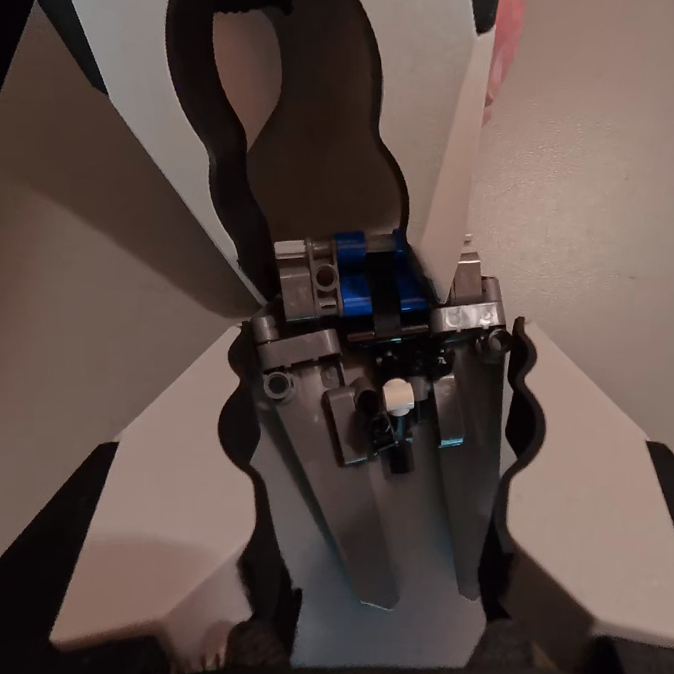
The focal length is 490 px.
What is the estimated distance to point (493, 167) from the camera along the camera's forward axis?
0.536 feet

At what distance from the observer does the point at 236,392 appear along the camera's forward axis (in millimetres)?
103

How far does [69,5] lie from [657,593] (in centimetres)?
14.7

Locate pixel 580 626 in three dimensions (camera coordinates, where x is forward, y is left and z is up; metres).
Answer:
(0.057, -0.032, -0.038)

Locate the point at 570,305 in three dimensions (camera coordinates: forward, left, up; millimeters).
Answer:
(156, -79, 9)

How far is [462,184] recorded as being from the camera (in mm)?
109

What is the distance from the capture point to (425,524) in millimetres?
148

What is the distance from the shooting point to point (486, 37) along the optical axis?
0.09 metres

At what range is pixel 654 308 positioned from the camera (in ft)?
0.51

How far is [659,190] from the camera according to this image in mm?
160

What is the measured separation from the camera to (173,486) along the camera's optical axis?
80 mm

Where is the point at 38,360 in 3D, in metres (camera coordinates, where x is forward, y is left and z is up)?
(0.159, 0.089, -0.009)

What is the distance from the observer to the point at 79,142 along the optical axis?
168mm

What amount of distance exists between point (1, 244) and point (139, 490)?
4.79 inches
